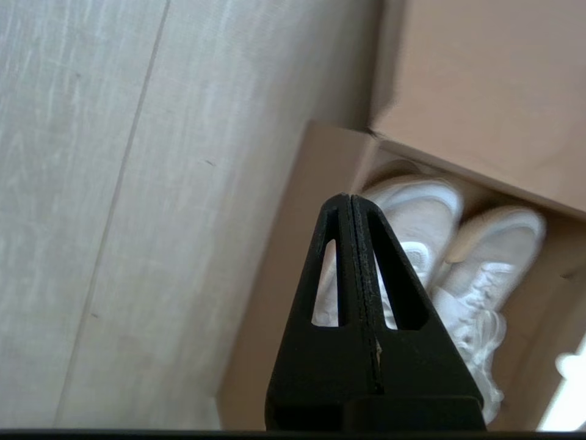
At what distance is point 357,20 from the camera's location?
1.101 ft

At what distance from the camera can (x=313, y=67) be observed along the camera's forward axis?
33.5 cm

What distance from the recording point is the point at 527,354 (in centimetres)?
39.4

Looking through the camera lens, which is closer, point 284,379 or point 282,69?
point 284,379

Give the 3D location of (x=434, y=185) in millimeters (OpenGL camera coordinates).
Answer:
(119, 29, -323)

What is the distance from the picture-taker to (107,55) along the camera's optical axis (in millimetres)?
289

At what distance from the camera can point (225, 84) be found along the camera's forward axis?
31.8 centimetres

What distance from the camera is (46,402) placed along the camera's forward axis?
35.2cm

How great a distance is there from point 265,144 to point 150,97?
9.6 centimetres

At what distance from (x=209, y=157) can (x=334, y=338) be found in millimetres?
274

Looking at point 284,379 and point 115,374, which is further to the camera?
point 115,374

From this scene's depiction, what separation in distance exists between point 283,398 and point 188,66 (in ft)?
0.957

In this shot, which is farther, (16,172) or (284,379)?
(16,172)

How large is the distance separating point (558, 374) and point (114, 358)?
41.5 centimetres

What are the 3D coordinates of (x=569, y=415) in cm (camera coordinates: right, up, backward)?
(42.2, -29.7, -56.6)

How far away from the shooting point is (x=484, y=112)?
0.278 meters

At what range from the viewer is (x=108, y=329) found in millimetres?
349

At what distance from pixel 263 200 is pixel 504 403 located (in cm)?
33.5

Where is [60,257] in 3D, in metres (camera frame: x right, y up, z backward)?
(-0.183, -0.030, -0.320)

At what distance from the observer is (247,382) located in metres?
0.350

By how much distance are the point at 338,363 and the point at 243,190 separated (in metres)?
0.284
